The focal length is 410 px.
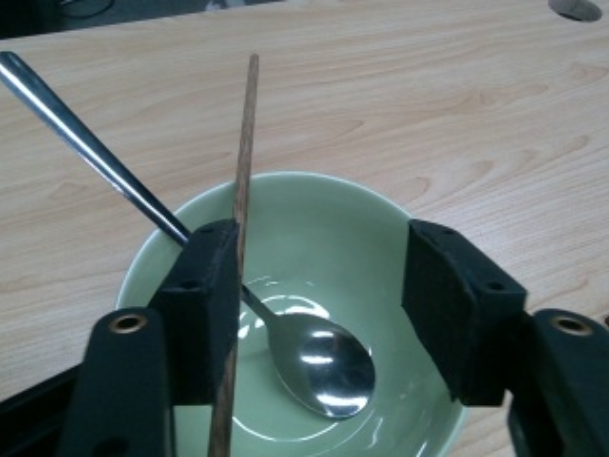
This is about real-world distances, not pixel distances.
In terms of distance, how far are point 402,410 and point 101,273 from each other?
6.41 inches

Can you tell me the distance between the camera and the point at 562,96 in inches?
13.17

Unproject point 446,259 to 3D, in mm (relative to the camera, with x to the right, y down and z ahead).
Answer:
(28, 6, 84)

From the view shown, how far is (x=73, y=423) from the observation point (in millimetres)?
48

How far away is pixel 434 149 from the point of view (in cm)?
29.0

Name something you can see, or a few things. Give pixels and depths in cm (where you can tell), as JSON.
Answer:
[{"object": "bowl", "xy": [326, 216], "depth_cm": 18.1}, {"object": "chopstick", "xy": [244, 143]}, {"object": "spoon", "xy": [322, 362], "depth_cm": 16.5}]

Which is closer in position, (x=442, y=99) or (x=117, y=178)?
(x=117, y=178)

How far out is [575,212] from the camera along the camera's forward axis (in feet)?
0.88

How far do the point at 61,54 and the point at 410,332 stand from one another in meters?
0.33

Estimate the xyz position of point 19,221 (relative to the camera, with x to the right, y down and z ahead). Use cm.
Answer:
(-16.5, -0.4, 22.9)

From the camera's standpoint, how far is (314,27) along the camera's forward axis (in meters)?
0.36

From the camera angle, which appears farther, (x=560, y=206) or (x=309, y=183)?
(x=560, y=206)

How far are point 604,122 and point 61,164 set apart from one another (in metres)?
0.39

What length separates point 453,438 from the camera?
119 mm

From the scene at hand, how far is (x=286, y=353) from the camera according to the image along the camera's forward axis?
167 millimetres

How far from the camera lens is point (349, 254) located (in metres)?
0.19

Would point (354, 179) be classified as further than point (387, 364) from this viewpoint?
Yes

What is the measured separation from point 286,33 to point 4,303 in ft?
0.96
